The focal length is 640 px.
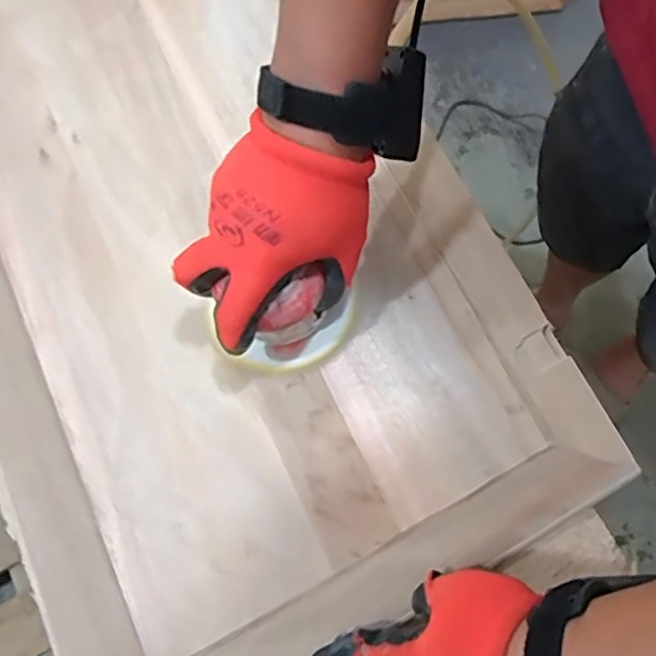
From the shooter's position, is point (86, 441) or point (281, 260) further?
point (86, 441)

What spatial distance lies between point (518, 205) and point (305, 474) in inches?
39.46

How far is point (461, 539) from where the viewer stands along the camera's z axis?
1.449 feet

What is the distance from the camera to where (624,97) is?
1.651 feet

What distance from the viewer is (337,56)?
348mm

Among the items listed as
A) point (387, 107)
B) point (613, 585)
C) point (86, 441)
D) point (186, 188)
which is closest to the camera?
point (613, 585)

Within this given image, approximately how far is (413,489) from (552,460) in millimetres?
103

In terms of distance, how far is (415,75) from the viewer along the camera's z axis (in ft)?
1.307

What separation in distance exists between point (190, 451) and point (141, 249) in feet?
0.538

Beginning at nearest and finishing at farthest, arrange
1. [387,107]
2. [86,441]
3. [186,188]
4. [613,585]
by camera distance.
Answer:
1. [613,585]
2. [387,107]
3. [86,441]
4. [186,188]

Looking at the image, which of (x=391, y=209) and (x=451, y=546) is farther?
(x=391, y=209)

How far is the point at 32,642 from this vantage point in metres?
1.120

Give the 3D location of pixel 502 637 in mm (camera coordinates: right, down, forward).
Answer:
(89, 154, 319)

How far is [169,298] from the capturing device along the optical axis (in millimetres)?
516

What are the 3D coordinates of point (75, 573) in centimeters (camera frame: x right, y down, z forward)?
(-16.1, 16.2, 47.6)

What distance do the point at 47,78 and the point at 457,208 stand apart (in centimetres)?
37.0

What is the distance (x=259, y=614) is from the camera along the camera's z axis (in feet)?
1.472

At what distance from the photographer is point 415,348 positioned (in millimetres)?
486

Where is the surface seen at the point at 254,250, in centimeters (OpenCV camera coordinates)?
(-4.0, -4.7, 39.4)

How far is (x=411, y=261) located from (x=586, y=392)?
170mm

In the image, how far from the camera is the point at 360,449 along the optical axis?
0.471 metres

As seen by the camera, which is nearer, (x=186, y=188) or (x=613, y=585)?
(x=613, y=585)

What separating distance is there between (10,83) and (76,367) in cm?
26.7
